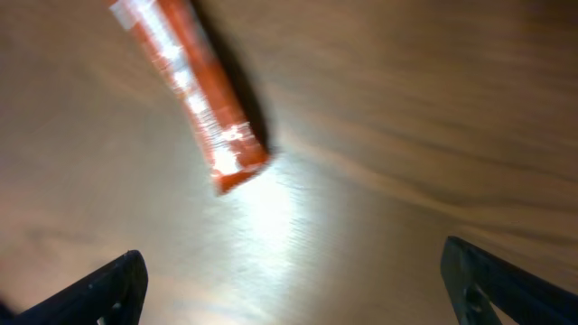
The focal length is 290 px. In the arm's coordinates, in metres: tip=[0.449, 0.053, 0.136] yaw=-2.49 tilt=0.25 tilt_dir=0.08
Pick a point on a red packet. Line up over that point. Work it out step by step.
Red packet: pixel (161, 21)
Going straight down, the gripper lands at: (325, 153)
Error right in the image ≈ -0.122 m
Error up in the image ≈ 0.097 m
Image right, in the arm's axes = (cos(yaw), sin(yaw)) = (cos(-2.49), sin(-2.49)) = (-0.795, -0.606)
Image up, in the arm's axes = (-sin(yaw), cos(yaw)) = (0.606, -0.795)
Move = error right × image right + error up × image up = -0.122 × (-0.795, -0.606) + 0.097 × (0.606, -0.795) = (0.156, -0.003) m
New position = tip + move = (0.449, 0.053) + (0.156, -0.003) = (0.605, 0.050) m
Distance to move = √(0.156² + (-0.003)²) = 0.156 m
Lined up already (within 0.02 m)? 0.156 ≥ 0.02, so no
